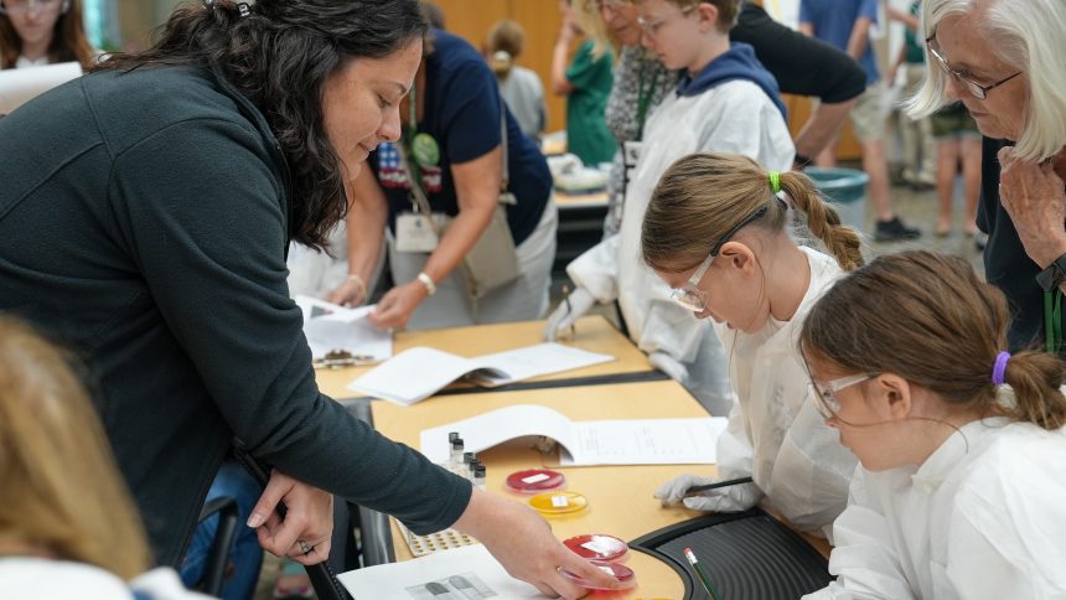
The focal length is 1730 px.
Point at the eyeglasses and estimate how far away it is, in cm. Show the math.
Position in the image: (692, 284)
Edges: (682, 305), (762, 206)
Apparent size = √((762 - 682)² + (305 - 206)²) = 127 px
Real size ≈ 16.3 cm
Depth = focal length · real size / apparent size = 1730 · 16.3 / 127 = 222.0 cm
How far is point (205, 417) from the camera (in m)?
1.935
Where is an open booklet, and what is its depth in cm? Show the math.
Position in the image: (586, 436)
Edges: (423, 432), (715, 441)
Apparent size = √((715 - 423)² + (441 - 432)²) = 292 px
Real size ≈ 41.0 cm
Depth = focal length · real size / apparent size = 1730 · 41.0 / 292 = 242.9 cm
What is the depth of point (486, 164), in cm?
300.7
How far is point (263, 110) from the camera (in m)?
1.940
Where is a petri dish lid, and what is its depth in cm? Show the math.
Position in the image: (607, 569)
Edges: (563, 575), (636, 575)
Apparent size = 636 - 563 = 73 px
Real size ≈ 8.6 cm
Depth = focal length · real size / apparent size = 1730 · 8.6 / 73 = 203.8 cm
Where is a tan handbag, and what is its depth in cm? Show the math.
Position in the image: (493, 237)
Edges: (404, 145), (498, 286)
Apparent size = √((498 - 404)² + (286 - 145)²) = 169 px
Real size ≈ 31.3 cm
Depth = focal length · real size / apparent size = 1730 · 31.3 / 169 = 320.4 cm
